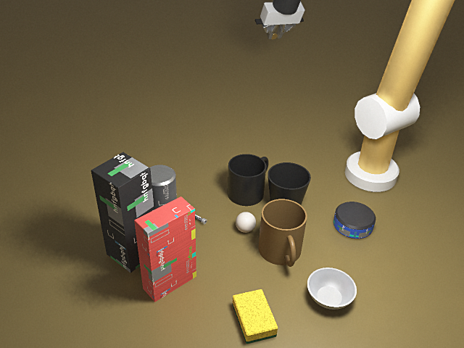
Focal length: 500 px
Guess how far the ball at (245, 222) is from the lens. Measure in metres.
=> Roughly 1.032 metres
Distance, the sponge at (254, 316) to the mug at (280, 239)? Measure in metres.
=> Roughly 0.155 metres
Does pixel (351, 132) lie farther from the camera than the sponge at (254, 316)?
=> Yes
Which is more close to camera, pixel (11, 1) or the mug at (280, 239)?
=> The mug at (280, 239)
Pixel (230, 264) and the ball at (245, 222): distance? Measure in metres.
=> Roughly 0.094 metres
